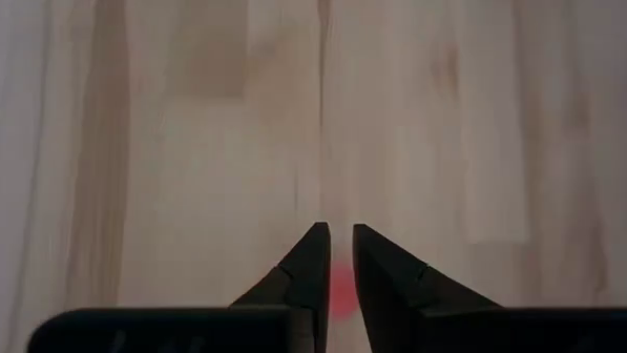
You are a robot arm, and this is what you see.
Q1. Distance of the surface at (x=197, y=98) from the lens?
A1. 0.203 m.

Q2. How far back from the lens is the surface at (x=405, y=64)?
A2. 0.223 m.

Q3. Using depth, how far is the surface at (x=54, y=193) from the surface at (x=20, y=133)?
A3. 0.040 m.

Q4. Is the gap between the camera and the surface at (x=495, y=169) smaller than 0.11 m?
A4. No.

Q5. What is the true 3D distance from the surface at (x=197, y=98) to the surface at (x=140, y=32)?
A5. 0.055 m.

